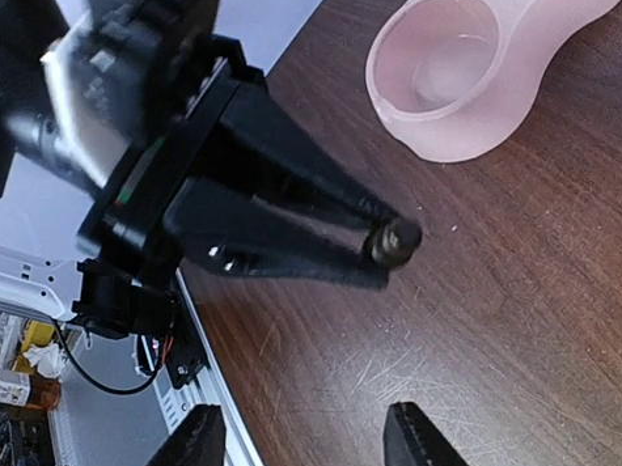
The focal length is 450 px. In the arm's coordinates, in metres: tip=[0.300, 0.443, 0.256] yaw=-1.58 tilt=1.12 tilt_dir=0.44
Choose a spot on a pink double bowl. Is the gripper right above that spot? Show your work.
Pink double bowl: pixel (507, 38)
Going straight down, the gripper lands at: (542, 402)
Error right in the image ≈ 0.055 m (measured in the arm's xy plane; from this camera angle, the point appears left of the landing spot)
Error up in the image ≈ 0.248 m
Image right, in the arm's axes = (cos(yaw), sin(yaw)) = (cos(-1.58), sin(-1.58)) = (-0.009, -1.000)
Image up, in the arm's axes = (-sin(yaw), cos(yaw)) = (1.000, -0.009)
Move = error right × image right + error up × image up = 0.055 × (-0.009, -1.000) + 0.248 × (1.000, -0.009) = (0.248, -0.057) m
New position = tip + move = (0.300, 0.443) + (0.248, -0.057) = (0.548, 0.386) m
Distance to move = √(0.248² + (-0.057)²) = 0.254 m
Lined up (within 0.02 m)? 0.254 ≥ 0.02, so no
